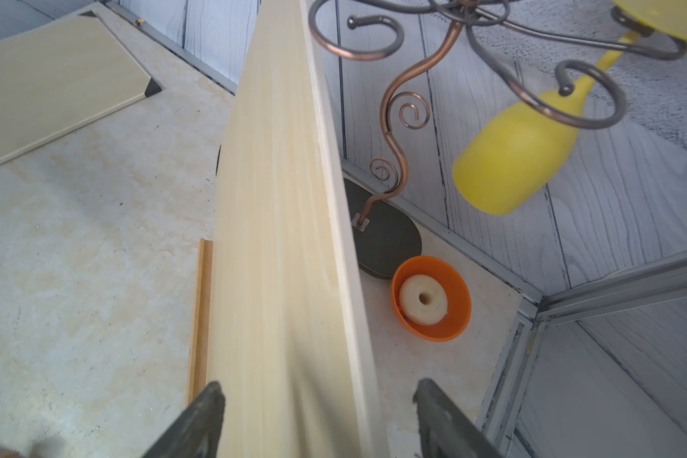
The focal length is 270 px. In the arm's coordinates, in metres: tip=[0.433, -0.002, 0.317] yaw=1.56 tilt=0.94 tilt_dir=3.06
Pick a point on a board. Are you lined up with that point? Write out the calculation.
Board: pixel (284, 224)
Spot straight below the gripper: (324, 385)
Gap right in the image ≈ -0.021 m
Gap up in the image ≈ 0.073 m
Image right, in the arm's axes = (cos(yaw), sin(yaw)) = (cos(1.56), sin(1.56)) = (0.011, 1.000)
Image up, in the arm's axes = (-sin(yaw), cos(yaw)) = (-1.000, 0.011)
Move = gap right × image right + gap up × image up = -0.021 × (0.011, 1.000) + 0.073 × (-1.000, 0.011) = (-0.073, -0.020) m
Target = tip + move = (0.433, -0.002) + (-0.073, -0.020) = (0.360, -0.022) m
Length of the move = √((-0.073)² + (-0.020)²) = 0.076 m
Lined up (within 0.02 m)? 0.076 ≥ 0.02, so no
